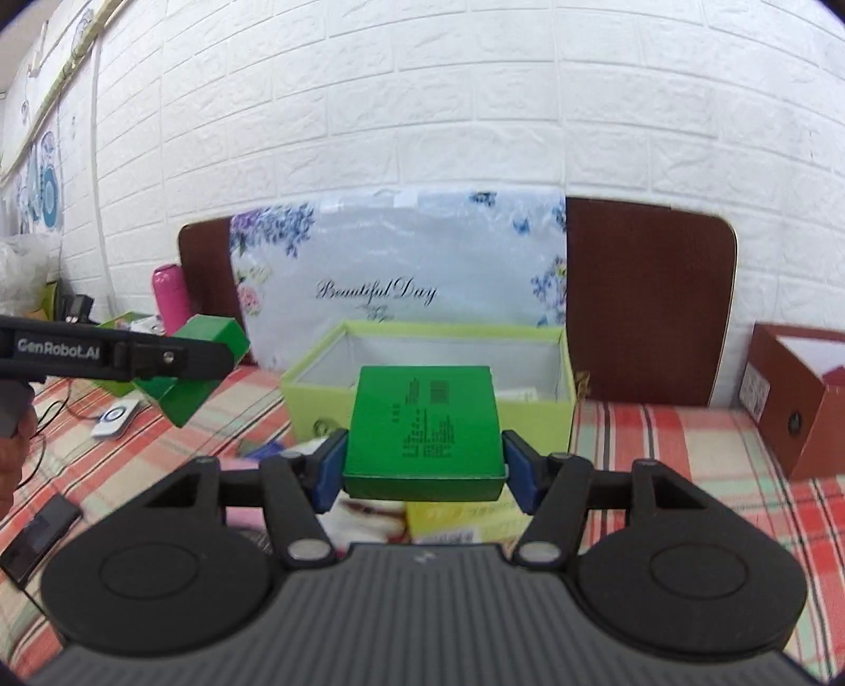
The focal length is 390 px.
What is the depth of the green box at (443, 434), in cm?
13.8
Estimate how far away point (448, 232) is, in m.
0.44
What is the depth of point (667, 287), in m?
0.38
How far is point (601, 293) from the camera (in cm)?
41.2
